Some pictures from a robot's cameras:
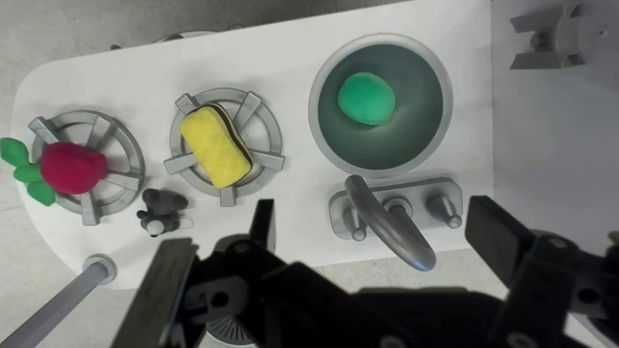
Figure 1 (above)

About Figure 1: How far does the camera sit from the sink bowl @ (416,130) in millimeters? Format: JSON {"answer_mm": 417}
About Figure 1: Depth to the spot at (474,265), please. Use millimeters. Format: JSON {"answer_mm": 977}
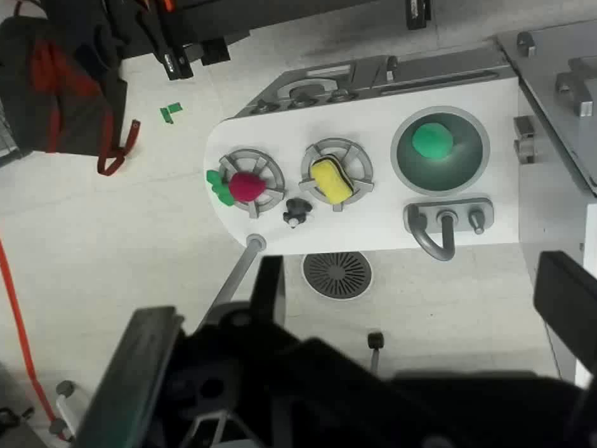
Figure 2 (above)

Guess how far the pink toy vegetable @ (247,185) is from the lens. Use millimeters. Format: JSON {"answer_mm": 887}
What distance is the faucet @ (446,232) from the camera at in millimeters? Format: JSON {"answer_mm": 762}
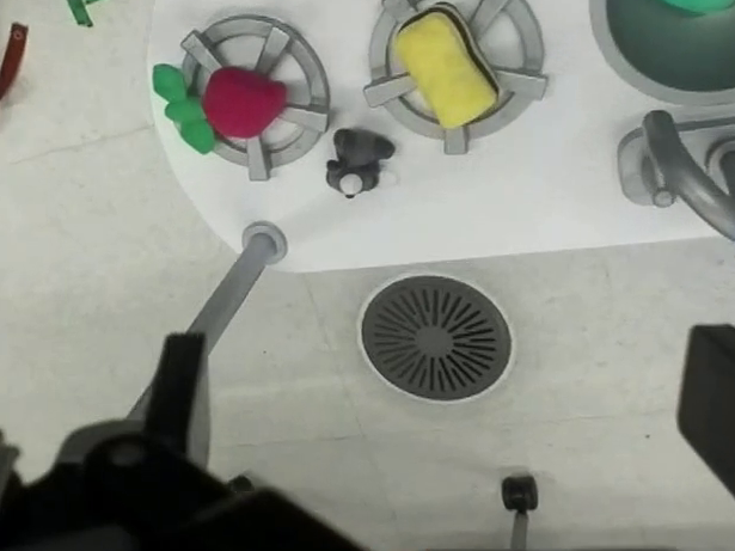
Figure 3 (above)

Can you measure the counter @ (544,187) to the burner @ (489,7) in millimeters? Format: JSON {"answer_mm": 153}
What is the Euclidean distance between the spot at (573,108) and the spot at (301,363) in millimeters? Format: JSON {"answer_mm": 889}
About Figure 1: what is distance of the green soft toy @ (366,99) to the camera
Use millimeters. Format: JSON {"answer_mm": 414}
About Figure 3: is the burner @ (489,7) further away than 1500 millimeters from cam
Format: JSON {"answer": false}
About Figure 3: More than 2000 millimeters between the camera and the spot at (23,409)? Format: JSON {"answer": false}
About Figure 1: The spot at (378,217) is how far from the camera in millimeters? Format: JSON {"answer_mm": 268}
